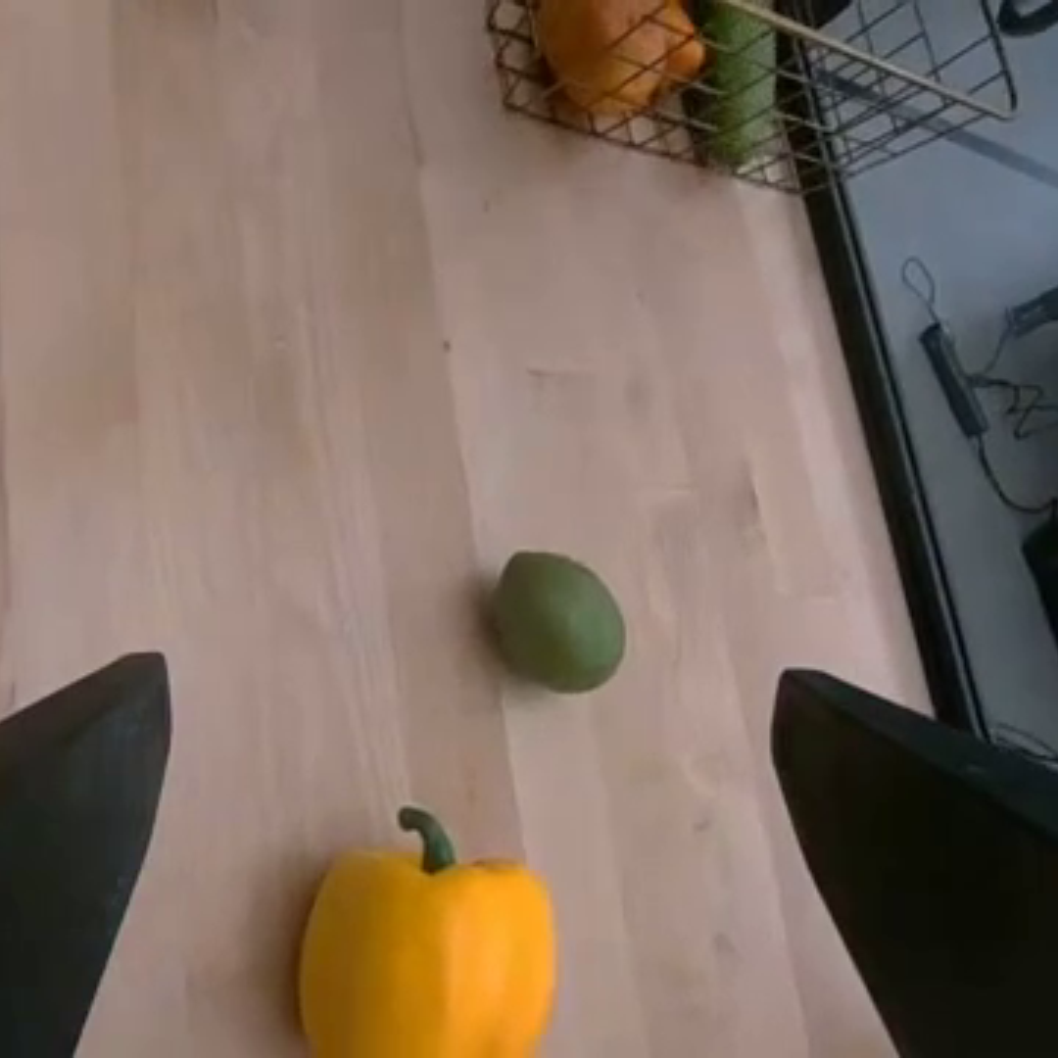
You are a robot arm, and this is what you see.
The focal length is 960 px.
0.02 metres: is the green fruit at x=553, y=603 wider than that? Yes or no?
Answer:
Yes.
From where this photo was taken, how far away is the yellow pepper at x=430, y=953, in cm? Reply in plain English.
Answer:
From the viewpoint of this photo, the yellow pepper at x=430, y=953 is 27.5 centimetres away.
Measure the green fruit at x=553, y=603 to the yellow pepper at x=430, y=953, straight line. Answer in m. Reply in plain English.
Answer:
distance from the green fruit at x=553, y=603 to the yellow pepper at x=430, y=953 is roughly 0.144 metres
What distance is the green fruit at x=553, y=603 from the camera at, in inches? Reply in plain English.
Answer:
The estimated depth of the green fruit at x=553, y=603 from the camera is 14.6 inches.
